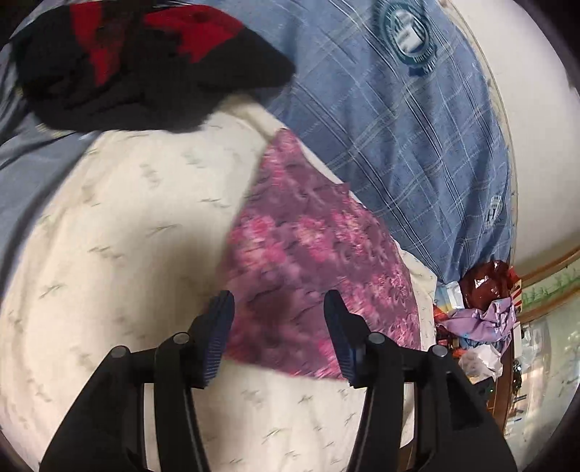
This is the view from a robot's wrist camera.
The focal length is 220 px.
Measure the straight-line distance from pixel (359, 198) to the blue plaid cloth at pixel (417, 138). (Unit: centimetres)
16.4 centimeters

Checking: how far is pixel (298, 154) from pixel (116, 166) (centimetres)?
22.3 centimeters

Is the cream leaf-print cover at pixel (120, 254) more distant from the camera than 21 centimeters? Return a boolean.
false

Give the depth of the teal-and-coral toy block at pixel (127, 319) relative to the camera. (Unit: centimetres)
not in frame

